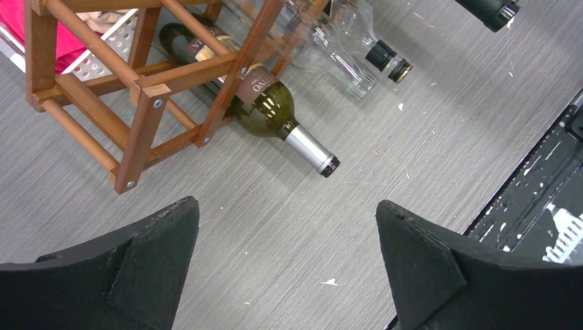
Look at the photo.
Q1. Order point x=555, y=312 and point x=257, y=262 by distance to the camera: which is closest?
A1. point x=555, y=312

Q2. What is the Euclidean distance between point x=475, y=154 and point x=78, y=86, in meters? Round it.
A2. around 0.52 metres

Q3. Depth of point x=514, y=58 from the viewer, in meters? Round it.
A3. around 0.46 metres

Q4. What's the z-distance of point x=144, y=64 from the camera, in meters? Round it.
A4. around 0.36 metres

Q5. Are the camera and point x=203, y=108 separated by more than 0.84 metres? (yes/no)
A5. no

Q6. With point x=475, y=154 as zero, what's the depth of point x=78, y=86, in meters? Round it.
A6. around -0.16 metres

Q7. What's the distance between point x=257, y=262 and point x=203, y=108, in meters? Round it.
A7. around 0.24 metres

